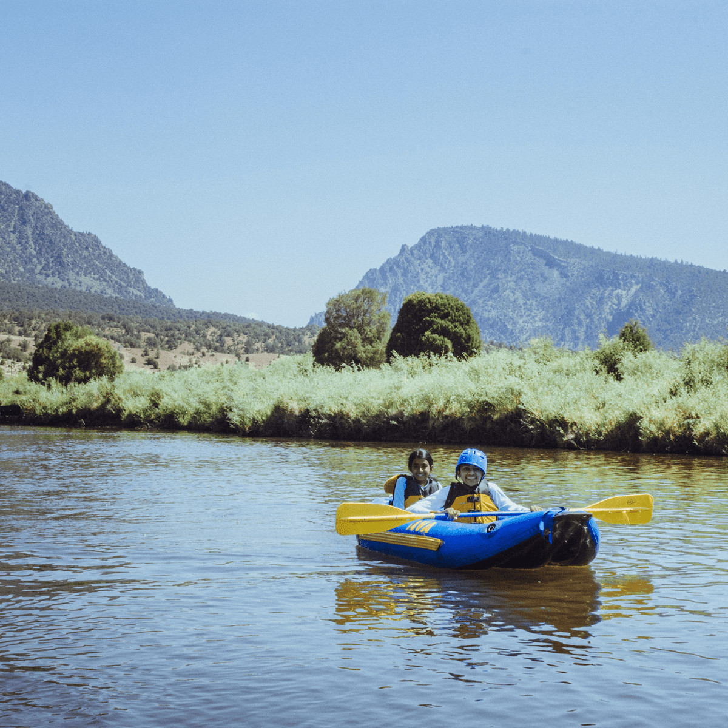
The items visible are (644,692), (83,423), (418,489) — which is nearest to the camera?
(644,692)

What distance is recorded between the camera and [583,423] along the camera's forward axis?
21.2m

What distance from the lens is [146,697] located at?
496cm

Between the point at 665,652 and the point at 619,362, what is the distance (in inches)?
921

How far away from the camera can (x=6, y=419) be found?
38031mm

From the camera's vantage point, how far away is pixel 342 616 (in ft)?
22.5

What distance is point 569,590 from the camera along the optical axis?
7707 mm

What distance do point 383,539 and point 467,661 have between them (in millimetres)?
3570

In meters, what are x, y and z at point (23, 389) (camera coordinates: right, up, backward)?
(-16.50, -1.22, -40.72)

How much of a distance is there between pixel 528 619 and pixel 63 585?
4.24 meters

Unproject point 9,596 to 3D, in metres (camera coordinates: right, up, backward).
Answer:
(-3.12, -2.04, -7.38)

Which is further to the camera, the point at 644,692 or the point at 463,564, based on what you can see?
the point at 463,564

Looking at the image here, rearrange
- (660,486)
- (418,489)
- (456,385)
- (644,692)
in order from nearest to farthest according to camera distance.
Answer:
1. (644,692)
2. (418,489)
3. (660,486)
4. (456,385)

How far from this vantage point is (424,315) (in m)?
33.9

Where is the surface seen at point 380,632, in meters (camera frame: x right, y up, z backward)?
(0.13, -2.06, -6.45)

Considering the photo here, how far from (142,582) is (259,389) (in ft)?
74.5

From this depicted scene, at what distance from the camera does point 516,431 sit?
23.0m

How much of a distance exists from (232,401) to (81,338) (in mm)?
17250

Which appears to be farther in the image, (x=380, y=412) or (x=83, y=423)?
(x=83, y=423)

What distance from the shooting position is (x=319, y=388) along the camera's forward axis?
28359 millimetres

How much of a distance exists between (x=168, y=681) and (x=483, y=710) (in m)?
1.95

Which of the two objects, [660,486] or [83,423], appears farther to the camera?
[83,423]

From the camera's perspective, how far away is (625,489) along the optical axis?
13.5m
